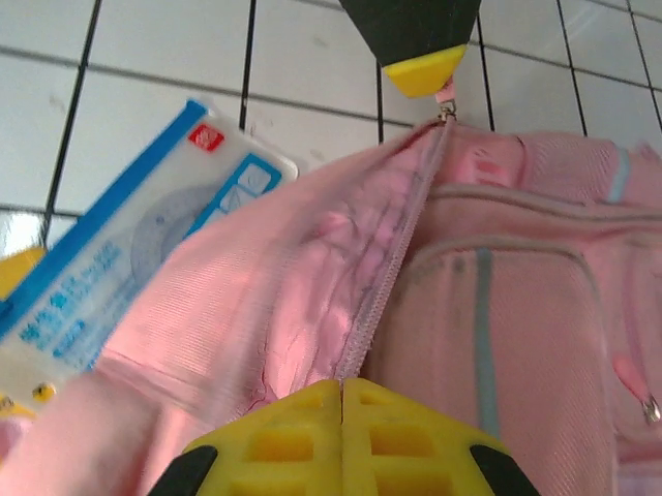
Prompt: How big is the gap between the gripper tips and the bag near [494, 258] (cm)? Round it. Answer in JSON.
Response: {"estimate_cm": 18}

